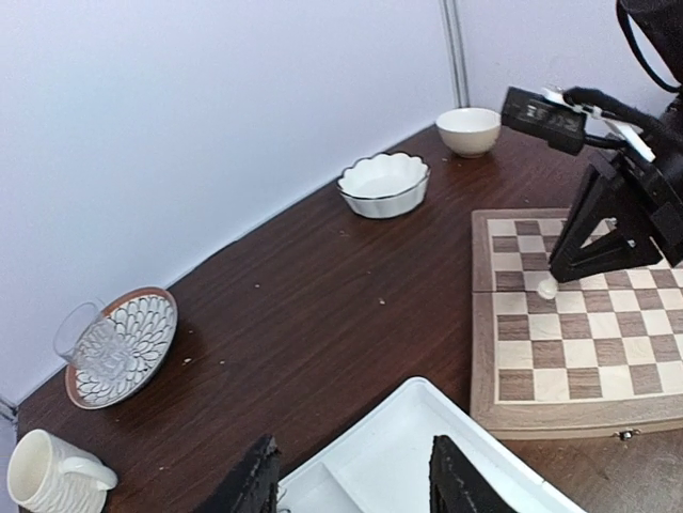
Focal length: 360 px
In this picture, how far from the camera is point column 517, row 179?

Around 51.6 cm.

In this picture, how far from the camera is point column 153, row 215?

Around 50.1 cm.

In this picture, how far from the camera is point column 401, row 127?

Around 73.2 cm.

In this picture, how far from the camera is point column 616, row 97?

Around 49.5 cm.

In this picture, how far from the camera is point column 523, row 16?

Around 54.3 cm.

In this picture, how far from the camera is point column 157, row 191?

Around 49.1 cm.

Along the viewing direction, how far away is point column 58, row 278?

Around 43.2 cm.

